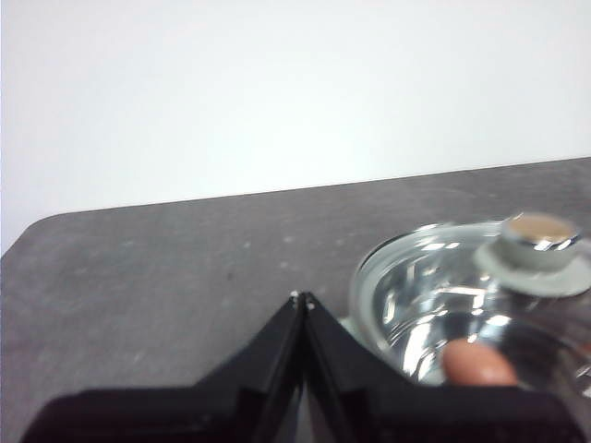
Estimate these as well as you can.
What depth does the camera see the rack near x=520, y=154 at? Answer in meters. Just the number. Not in frame.
Locate a pot with one point. x=370, y=323
Tell me the distance from the viewpoint to pixel x=378, y=290. Answer in meters. Just the number. 0.334
